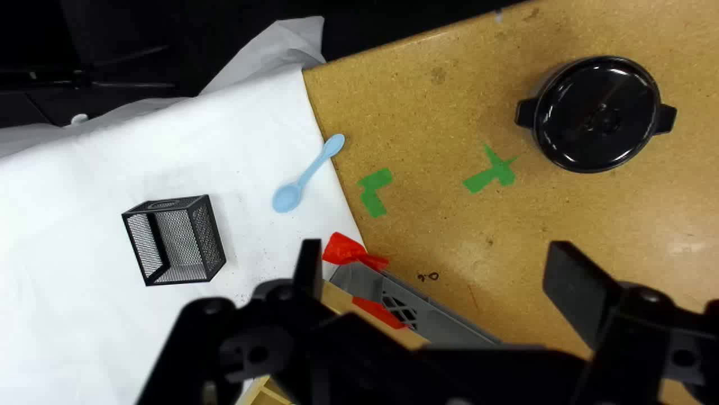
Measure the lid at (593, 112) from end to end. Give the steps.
True size ≈ 12.3 cm
Edge pixels: (561, 68), (628, 160)
Size in the image = √((628 - 561)² + (160 - 68)²) = 114 px
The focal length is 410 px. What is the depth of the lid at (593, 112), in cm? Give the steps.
Depth = focal length · true size / size in the image = 410 · 12.3 / 114 = 44.2 cm
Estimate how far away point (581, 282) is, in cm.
13.4
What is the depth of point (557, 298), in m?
0.152
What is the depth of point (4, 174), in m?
0.633
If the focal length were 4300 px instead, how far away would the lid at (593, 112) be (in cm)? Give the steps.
Depth = focal length · true size / size in the image = 4300 · 12.3 / 114 = 463.9 cm
